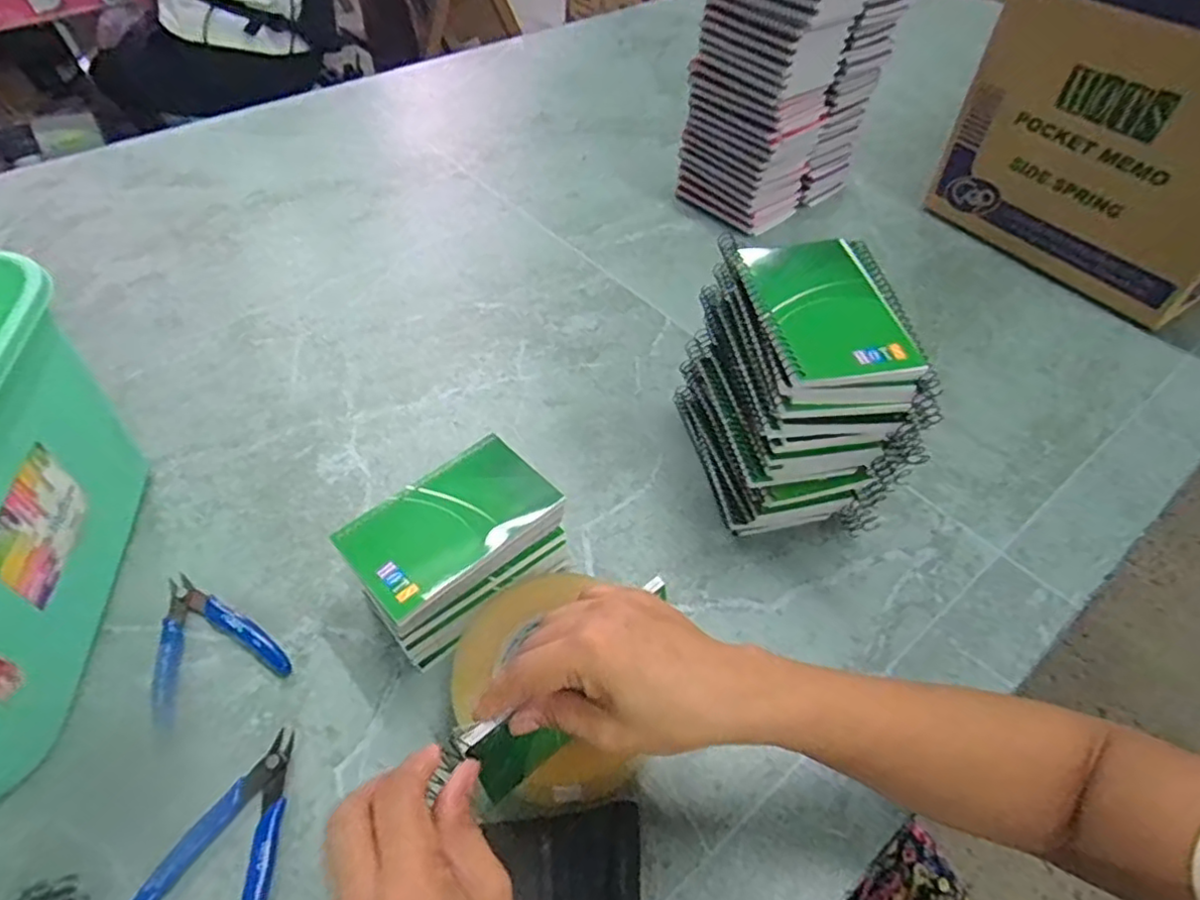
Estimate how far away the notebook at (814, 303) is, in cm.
42.6
